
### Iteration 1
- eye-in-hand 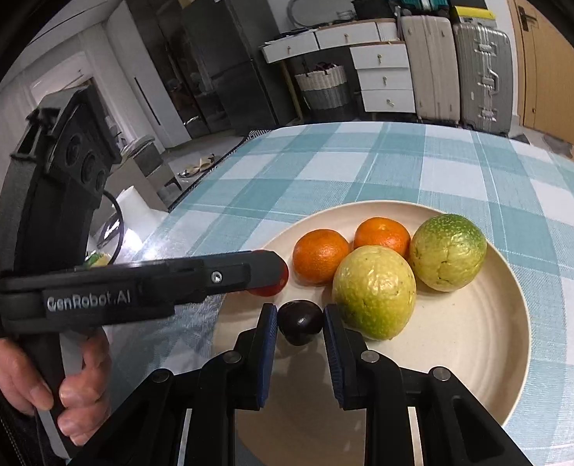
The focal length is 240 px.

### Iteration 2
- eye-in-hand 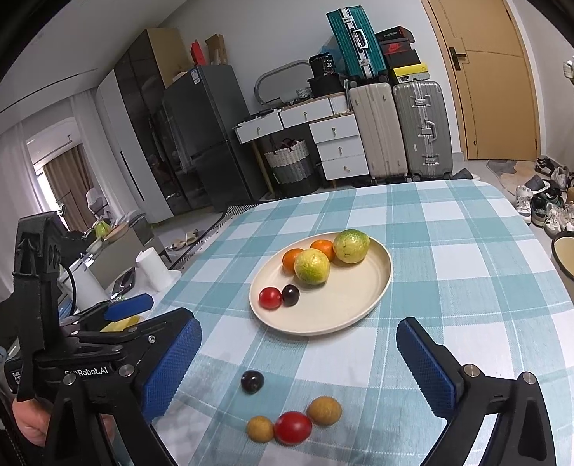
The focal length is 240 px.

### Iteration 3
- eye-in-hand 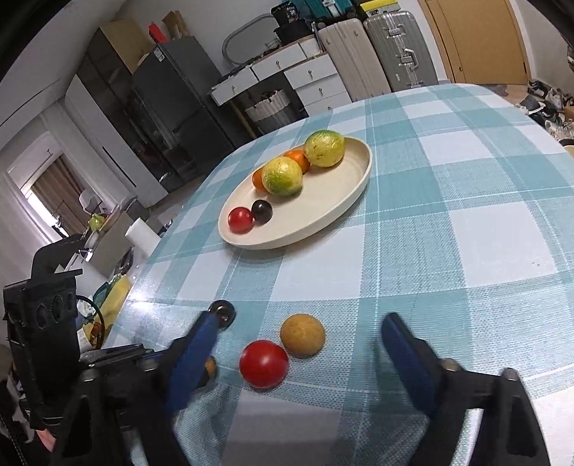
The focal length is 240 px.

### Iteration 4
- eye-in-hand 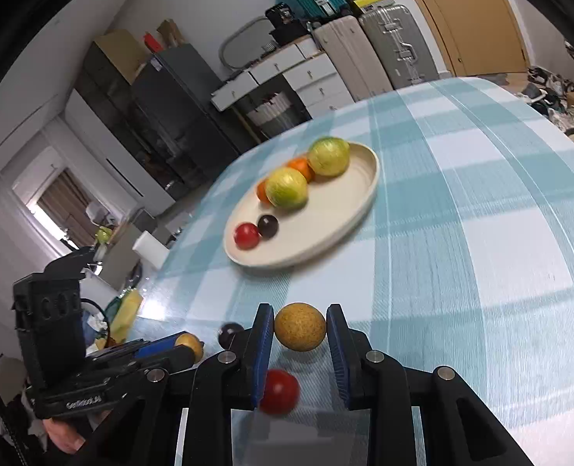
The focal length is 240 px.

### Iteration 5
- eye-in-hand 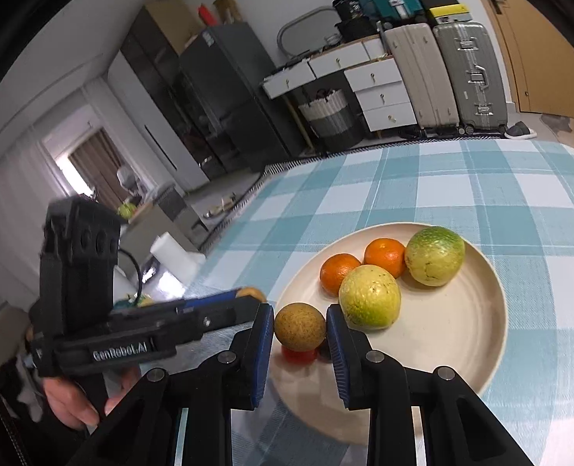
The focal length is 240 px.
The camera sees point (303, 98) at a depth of 1923 mm.
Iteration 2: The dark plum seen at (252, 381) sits 209 mm from the camera.
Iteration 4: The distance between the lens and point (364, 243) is 194 mm.
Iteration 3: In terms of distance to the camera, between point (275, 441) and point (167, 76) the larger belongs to point (167, 76).
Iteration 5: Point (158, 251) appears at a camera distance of 568 mm.
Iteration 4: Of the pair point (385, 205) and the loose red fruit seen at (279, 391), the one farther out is point (385, 205).
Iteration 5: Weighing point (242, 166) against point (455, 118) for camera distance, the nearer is point (455, 118).
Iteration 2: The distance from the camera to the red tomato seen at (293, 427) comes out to 146 mm.
